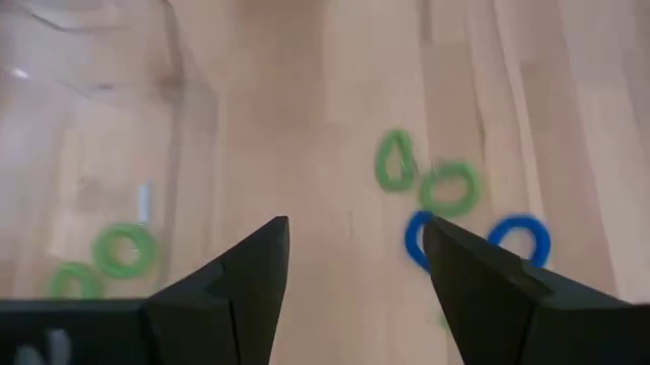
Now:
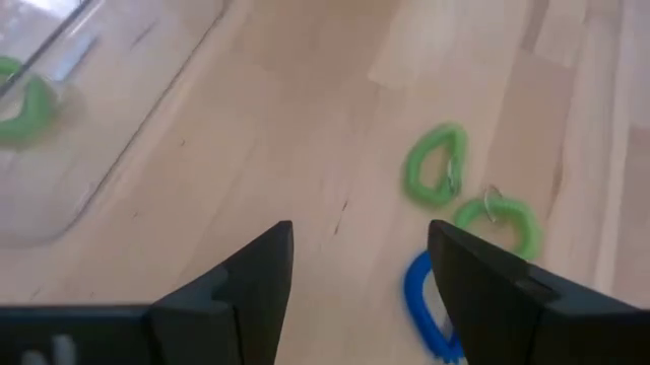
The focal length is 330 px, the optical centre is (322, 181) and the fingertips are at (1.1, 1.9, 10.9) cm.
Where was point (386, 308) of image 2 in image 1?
[393, 258]
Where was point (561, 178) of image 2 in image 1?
[484, 130]
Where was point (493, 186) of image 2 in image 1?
[438, 156]
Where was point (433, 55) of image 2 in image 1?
[361, 82]
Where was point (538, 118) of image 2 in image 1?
[453, 92]
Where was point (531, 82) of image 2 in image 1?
[439, 67]
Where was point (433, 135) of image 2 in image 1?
[386, 142]
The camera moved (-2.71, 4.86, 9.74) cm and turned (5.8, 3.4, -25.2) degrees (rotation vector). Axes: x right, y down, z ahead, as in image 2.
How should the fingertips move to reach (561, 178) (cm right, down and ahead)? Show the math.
In image 1: (484, 130)
Lens distortion: small
With the camera's turn undone = (484, 130) rotated by (-5.8, -3.4, 25.2) degrees = (460, 231)
Parallax in x = 460 − 561 = -101 px
Pixels from centre = 460 − 322 = 138 px
Depth = (focal length × move right − pixels from centre × move ahead) / parallax = (330 × (-2.71) − 138 × 9.74) / (-101) = (-894.3 − 1344.12) / (-101) = -2238.42 / (-101) = 22.2 cm
Right of the camera ≈ 16.3 cm
Down from the camera ≈ -0.2 cm
From the fingertips = (right, down, depth) − fingertips = (16.3, -0.2, 22.2) − (1.1, 1.9, 10.9) = (15.2, -2.1, 11.3) cm
Between the fingers? no
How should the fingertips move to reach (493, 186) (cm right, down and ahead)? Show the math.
In image 1: (438, 156)
Lens distortion: small
With the camera's turn undone = (438, 156) rotated by (-5.8, -3.4, 25.2) degrees = (410, 235)
Parallax in x = 410 − 493 = -83 px
Pixels from centre = 410 − 322 = 88 px
Depth = (focal length × move right − pixels from centre × move ahead) / parallax = (330 × (-2.71) − 88 × 9.74) / (-83) = (-894.3 − 857.12) / (-83) = -1751.42 / (-83) = 21.1 cm
Right of the camera = (x − centre x) × depth / focal length = (493 − 322) × 21.1 / 330 = 10.9 cm
Down from the camera = (y − centre y) × depth / focal length = (186 − 181) × 21.1 / 330 = 0.3 cm
From the fingertips = (right, down, depth) − fingertips = (10.9, 0.3, 21.1) − (1.1, 1.9, 10.9) = (9.8, -1.6, 10.2) cm
Between the fingers? no
